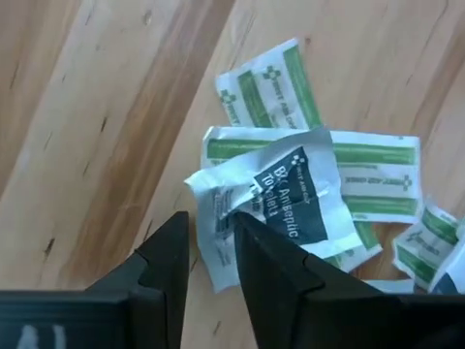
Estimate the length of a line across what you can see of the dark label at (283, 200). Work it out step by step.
True size ≈ 2.0 cm
Endpoints: (262, 206), (316, 192)
Size in the image = √((316 - 262)² + (206 - 192)²) = 56 px
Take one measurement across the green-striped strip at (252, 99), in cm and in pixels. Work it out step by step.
True size ≈ 1.9 cm
Endpoints: (243, 74), (263, 127)
Size in the image = √((263 - 243)² + (127 - 74)²) = 57 px
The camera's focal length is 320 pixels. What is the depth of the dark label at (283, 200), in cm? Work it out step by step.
Depth = focal length × true size / size in the image = 320 × 2.0 / 56 = 11.4 cm
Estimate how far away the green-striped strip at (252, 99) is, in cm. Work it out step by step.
Depth = focal length × true size / size in the image = 320 × 1.9 / 57 = 10.7 cm
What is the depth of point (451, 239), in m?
0.130
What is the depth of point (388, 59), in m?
0.118
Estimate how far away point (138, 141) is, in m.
0.102
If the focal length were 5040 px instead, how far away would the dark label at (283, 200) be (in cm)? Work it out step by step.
Depth = focal length × true size / size in the image = 5040 × 2.0 / 56 = 180.0 cm
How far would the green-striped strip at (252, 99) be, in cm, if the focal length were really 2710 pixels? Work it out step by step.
Depth = focal length × true size / size in the image = 2710 × 1.9 / 57 = 90.3 cm
